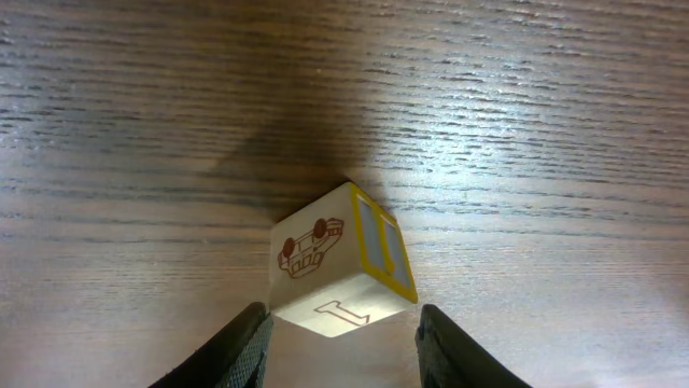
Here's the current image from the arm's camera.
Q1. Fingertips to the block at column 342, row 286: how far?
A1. Close to 0.6 inches.

